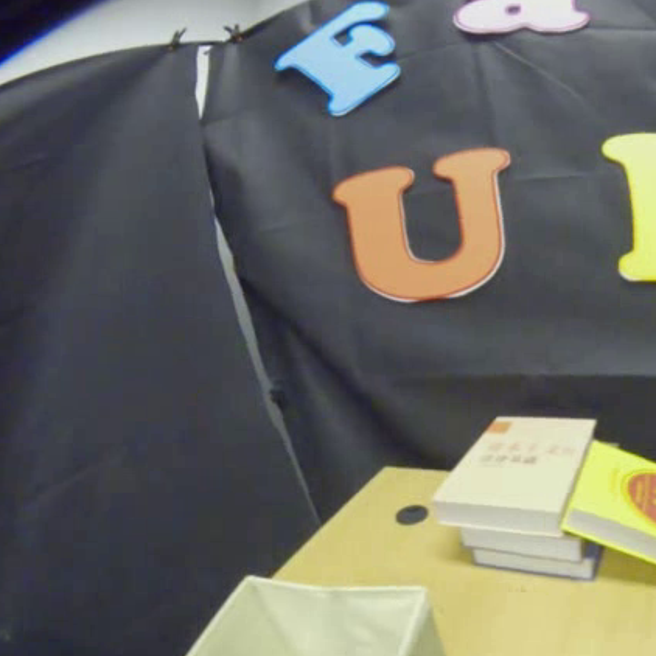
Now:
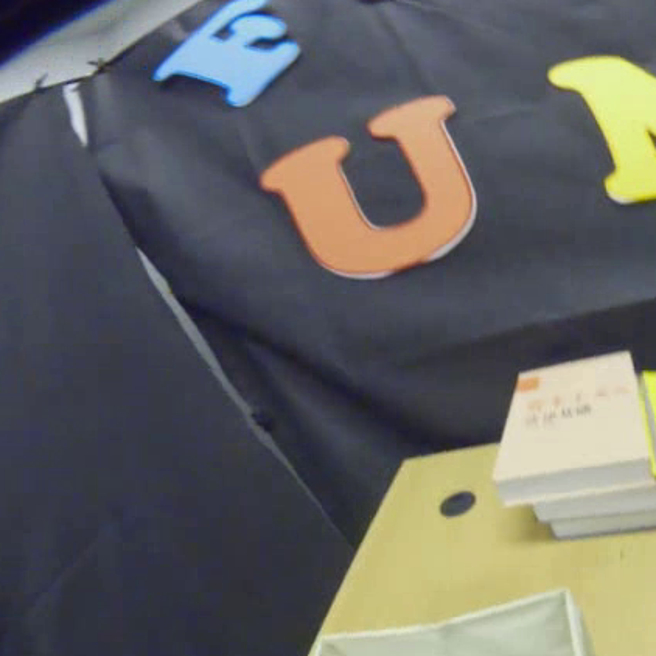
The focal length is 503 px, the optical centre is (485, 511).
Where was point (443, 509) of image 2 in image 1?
[398, 516]
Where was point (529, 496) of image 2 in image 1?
[458, 521]
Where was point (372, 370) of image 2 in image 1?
[379, 382]
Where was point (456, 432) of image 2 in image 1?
[433, 453]
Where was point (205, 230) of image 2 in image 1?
[277, 224]
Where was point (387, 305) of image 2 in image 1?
[406, 327]
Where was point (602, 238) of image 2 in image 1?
[605, 309]
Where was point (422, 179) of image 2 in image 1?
[464, 223]
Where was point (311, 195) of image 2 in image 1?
[370, 215]
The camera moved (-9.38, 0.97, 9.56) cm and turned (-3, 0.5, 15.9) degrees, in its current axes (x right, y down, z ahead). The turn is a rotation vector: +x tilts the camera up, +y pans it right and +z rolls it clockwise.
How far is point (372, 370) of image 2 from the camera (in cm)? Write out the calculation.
In image 1: (379, 382)
Lens distortion: too large to triangulate
Depth by eye ~ 78.6 cm
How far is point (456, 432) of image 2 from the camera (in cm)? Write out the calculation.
In image 1: (433, 453)
Lens distortion: too large to triangulate
Depth by eye ~ 85.4 cm
